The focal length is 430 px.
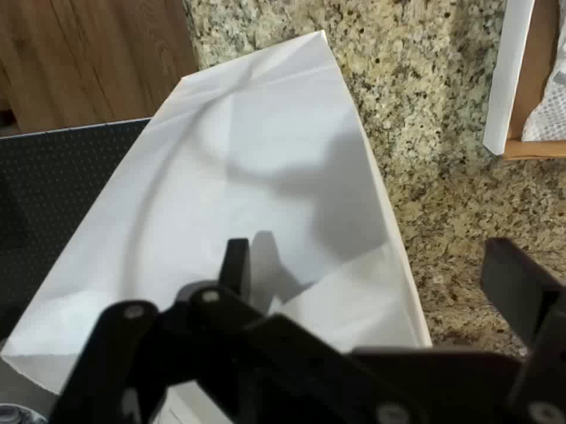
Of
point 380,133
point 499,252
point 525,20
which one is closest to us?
point 499,252

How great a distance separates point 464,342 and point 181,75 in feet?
3.286

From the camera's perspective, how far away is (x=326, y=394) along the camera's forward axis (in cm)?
7.4

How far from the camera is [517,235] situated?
21.19 inches

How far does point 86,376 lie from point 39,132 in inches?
53.47

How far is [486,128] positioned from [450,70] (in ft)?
0.243

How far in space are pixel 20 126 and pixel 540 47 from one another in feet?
4.283

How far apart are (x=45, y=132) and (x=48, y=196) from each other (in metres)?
0.208

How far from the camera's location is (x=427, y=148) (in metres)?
0.476

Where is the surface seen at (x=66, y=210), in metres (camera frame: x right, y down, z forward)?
(-0.681, -0.005, 1.368)

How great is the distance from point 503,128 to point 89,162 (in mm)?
1172

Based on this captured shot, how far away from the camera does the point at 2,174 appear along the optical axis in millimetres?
1305

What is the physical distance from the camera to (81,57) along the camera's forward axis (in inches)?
45.83

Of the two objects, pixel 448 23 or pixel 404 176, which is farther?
pixel 404 176

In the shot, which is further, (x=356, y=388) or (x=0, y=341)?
(x=0, y=341)

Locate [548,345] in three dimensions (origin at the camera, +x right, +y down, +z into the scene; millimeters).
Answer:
(55, 28, 88)

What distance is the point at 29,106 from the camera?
1.223 meters

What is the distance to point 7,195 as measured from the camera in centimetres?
133.7

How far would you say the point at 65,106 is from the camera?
1.226 metres

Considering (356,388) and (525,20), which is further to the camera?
(525,20)

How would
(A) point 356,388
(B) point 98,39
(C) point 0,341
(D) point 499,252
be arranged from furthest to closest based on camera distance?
(C) point 0,341, (B) point 98,39, (D) point 499,252, (A) point 356,388

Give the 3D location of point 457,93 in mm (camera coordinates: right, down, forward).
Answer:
(180, -123, 445)

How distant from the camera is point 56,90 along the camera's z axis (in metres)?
1.206
